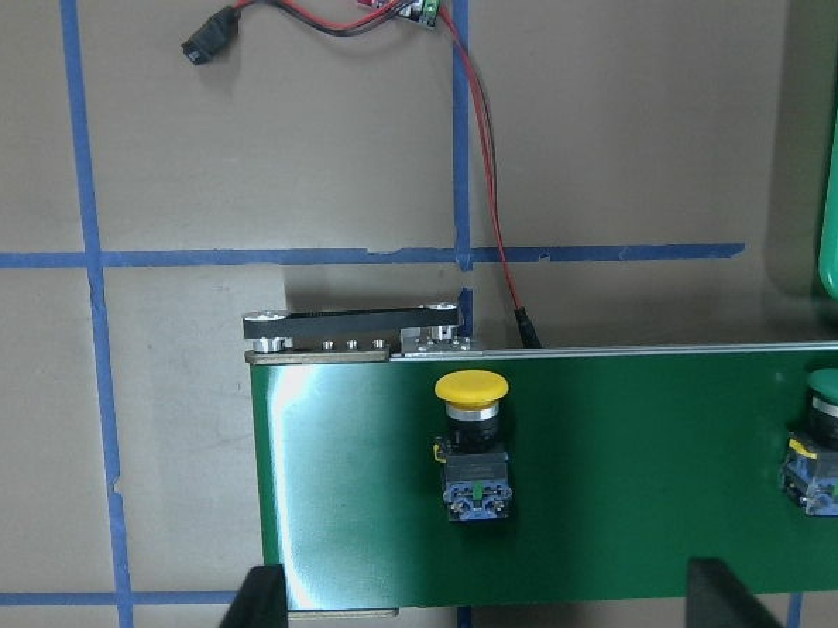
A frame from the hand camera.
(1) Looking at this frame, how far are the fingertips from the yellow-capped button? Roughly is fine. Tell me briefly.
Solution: 20 cm, roughly.
